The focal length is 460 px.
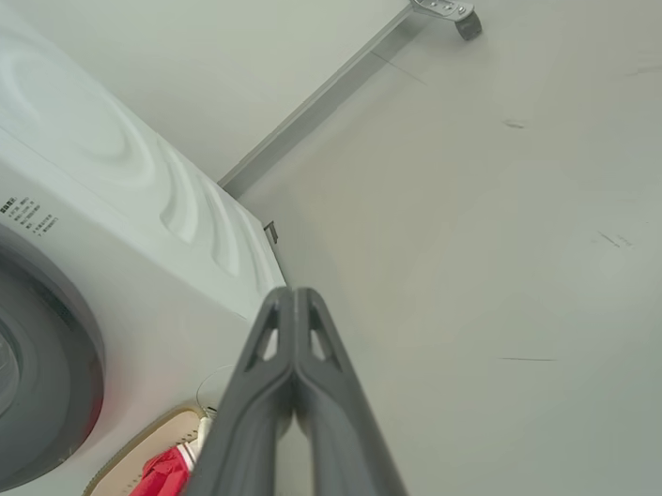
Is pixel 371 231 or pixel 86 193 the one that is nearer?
pixel 86 193

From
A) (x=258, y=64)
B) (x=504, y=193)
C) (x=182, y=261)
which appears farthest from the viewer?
(x=258, y=64)

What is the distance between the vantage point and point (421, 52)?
3.570 feet

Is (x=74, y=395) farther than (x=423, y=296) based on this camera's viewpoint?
No

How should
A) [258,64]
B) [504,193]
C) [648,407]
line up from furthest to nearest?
[258,64]
[504,193]
[648,407]

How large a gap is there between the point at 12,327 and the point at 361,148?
0.740 meters

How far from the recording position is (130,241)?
479 mm

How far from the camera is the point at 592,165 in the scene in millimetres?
625

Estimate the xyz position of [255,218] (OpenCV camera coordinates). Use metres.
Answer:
(-0.174, -0.066, 1.062)

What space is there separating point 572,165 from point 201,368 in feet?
1.821

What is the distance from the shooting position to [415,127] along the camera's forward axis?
0.930m

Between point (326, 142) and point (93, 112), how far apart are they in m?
0.570

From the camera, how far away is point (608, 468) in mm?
413

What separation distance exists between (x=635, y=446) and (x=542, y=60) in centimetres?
62.2

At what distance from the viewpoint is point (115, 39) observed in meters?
0.917

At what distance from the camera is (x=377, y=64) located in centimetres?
119.9

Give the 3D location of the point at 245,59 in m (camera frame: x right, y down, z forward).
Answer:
(-0.185, -0.401, 1.017)

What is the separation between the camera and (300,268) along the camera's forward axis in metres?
0.887

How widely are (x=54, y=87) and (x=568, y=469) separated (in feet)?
2.447

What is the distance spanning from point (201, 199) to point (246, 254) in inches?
4.99

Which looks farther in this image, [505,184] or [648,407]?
[505,184]

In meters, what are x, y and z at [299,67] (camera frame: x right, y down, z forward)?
(-0.074, -0.396, 1.061)

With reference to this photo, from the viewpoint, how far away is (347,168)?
3.270ft
